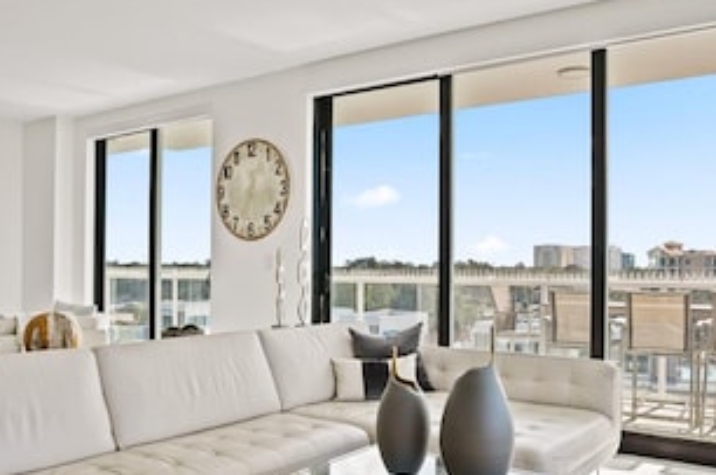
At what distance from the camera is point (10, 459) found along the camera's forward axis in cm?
239

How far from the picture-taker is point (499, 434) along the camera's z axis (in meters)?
2.24

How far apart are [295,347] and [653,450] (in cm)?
216

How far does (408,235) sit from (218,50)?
1.89 metres

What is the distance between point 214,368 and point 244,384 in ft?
0.64

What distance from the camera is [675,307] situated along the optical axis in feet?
14.2

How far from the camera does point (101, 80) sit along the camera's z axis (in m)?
6.20

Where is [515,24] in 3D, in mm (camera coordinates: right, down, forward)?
(982, -1325, 4810)

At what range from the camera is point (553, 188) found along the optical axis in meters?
4.79

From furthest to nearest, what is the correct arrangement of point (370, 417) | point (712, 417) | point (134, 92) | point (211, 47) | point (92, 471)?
point (134, 92) > point (211, 47) > point (712, 417) > point (370, 417) > point (92, 471)

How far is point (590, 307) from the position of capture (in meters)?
4.56

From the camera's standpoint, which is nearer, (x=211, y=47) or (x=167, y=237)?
(x=211, y=47)

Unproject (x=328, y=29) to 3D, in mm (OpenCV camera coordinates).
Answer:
(-198, -1345, 4934)

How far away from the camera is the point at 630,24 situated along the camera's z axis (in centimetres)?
438

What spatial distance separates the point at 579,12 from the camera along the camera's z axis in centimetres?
457

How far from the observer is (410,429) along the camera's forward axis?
233cm

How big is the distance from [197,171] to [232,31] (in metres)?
2.14

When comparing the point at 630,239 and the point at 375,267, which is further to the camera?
the point at 375,267

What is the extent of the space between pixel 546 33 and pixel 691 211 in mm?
1368

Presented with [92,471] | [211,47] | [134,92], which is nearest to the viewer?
[92,471]

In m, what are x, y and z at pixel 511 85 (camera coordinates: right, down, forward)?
(1.00, -0.99, 5.03)

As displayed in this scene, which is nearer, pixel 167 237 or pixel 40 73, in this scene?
pixel 40 73

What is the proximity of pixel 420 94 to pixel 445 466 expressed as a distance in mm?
3589
